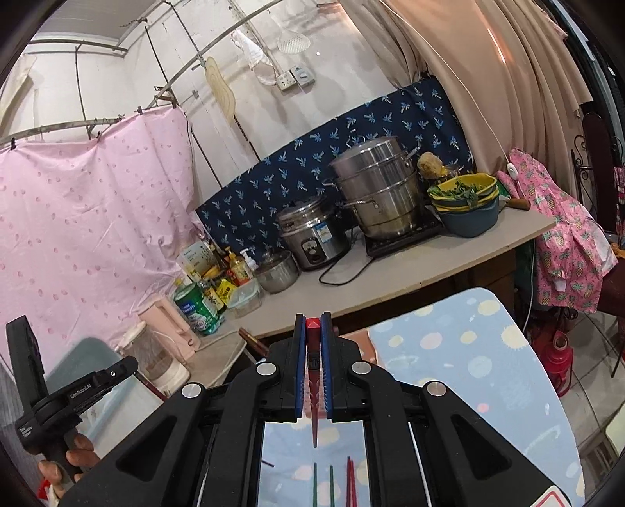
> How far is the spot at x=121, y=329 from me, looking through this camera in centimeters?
65.5 cm
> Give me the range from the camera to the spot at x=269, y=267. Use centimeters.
95.9 cm
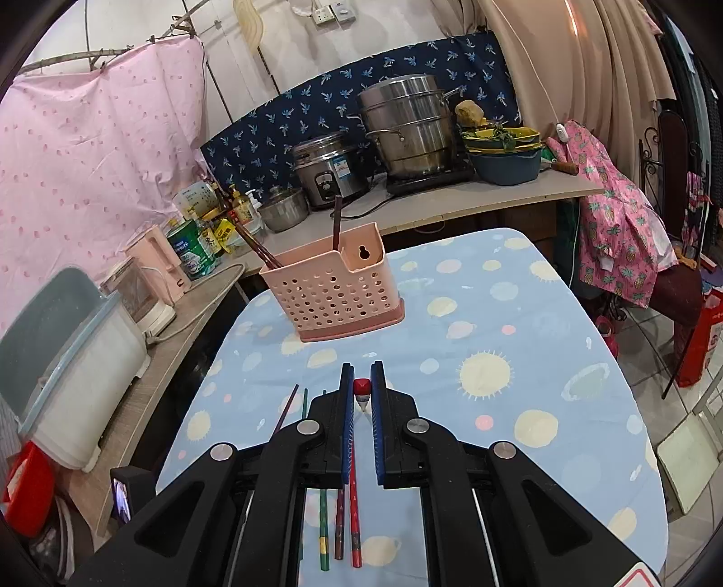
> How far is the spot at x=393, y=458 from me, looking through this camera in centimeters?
6.6 cm
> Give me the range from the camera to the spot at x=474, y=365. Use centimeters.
31.8 cm
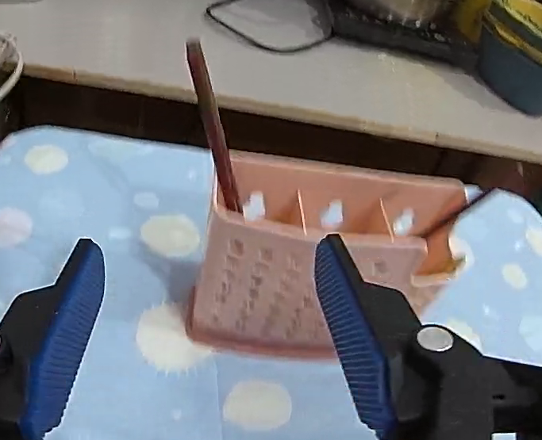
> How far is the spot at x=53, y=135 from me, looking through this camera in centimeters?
50.3 cm
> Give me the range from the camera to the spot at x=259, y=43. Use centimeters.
67.3 cm
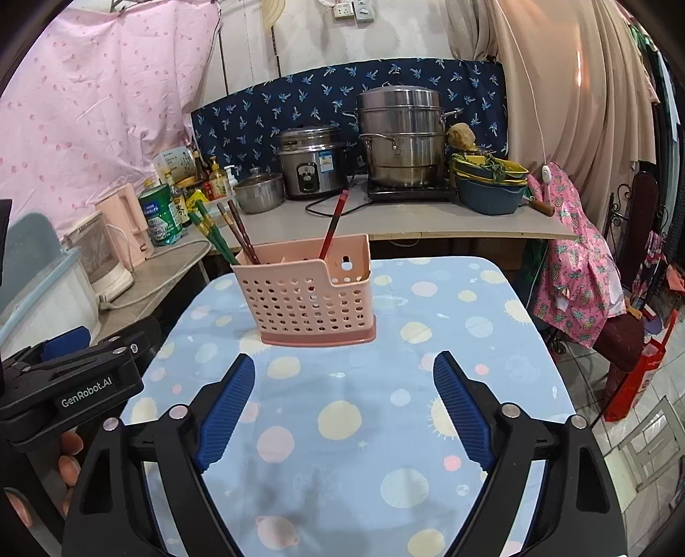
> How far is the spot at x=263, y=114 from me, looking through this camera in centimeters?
95.4 cm
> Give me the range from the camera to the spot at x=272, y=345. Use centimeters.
41.0 cm
